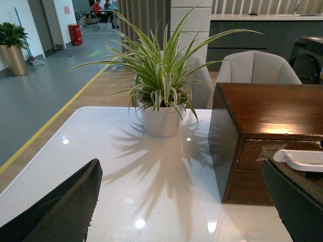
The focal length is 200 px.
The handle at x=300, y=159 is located 36.3 cm from the end effector's fingertips.
